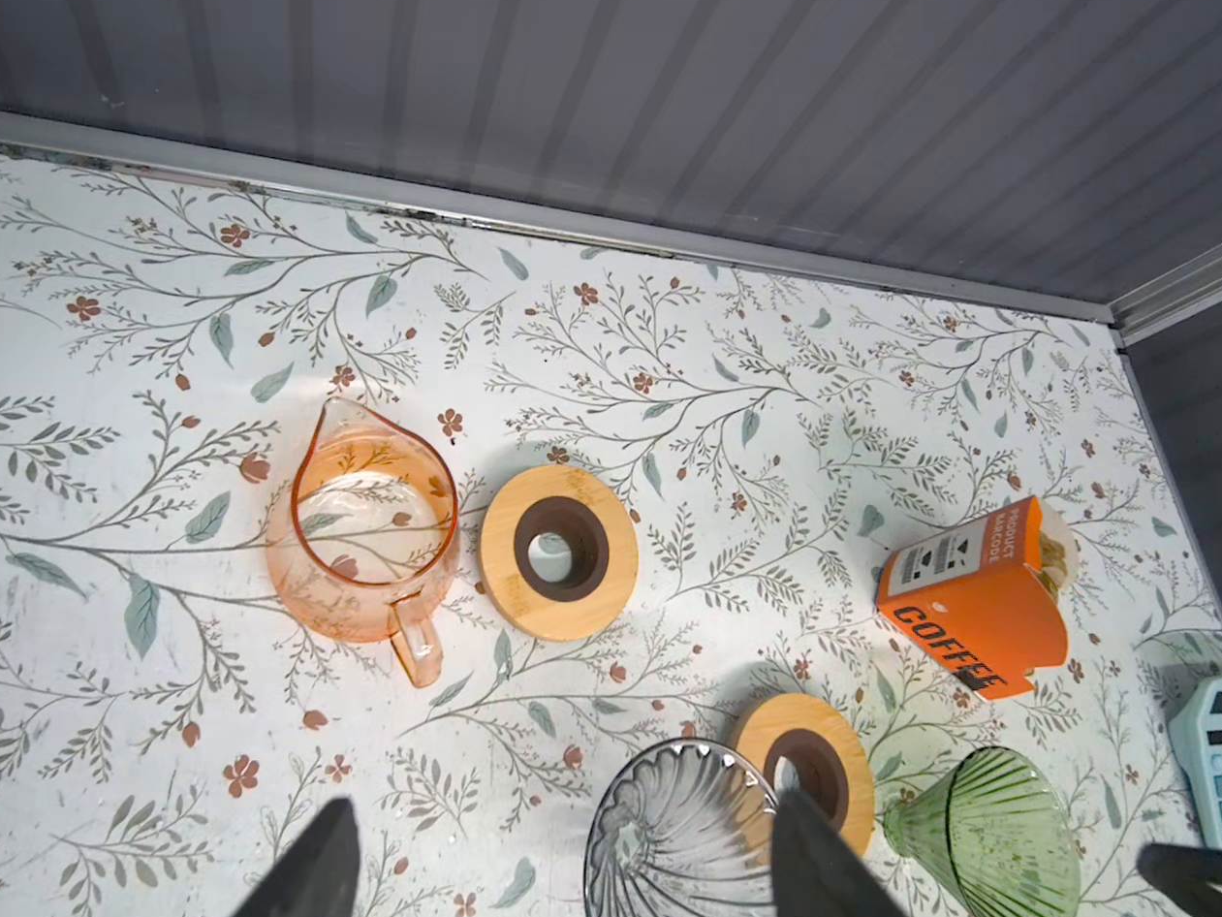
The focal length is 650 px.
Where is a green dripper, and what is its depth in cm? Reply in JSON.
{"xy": [985, 832], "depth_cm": 40.0}
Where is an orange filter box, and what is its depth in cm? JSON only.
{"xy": [972, 585], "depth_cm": 41.6}
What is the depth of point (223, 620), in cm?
34.3
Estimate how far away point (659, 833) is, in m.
0.363
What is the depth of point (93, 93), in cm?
40.9
